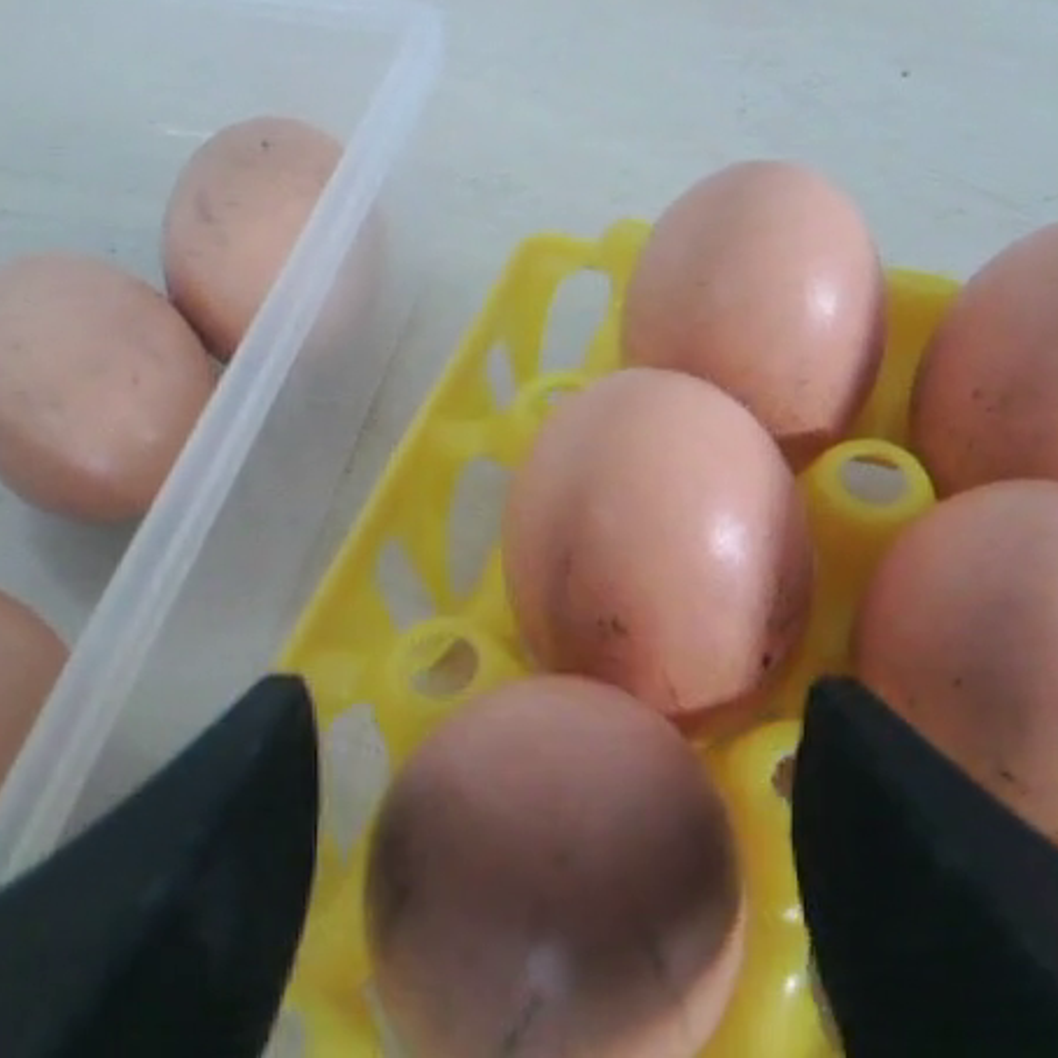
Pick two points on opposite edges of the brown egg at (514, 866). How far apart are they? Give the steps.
Actual size ≈ 3.7 cm
Endpoints: (369, 866), (737, 866)
Size in the image = 737 - 369 = 368 px
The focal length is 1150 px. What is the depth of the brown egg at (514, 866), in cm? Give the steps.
Distance = focal length · actual size / size in the image = 1150 · 3.7 / 368 = 11.6 cm
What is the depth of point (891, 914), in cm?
9.3
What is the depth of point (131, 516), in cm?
20.1
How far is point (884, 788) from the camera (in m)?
0.09
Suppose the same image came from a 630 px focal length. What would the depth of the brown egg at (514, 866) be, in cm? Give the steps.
Distance = focal length · actual size / size in the image = 630 · 3.7 / 368 = 6.3 cm
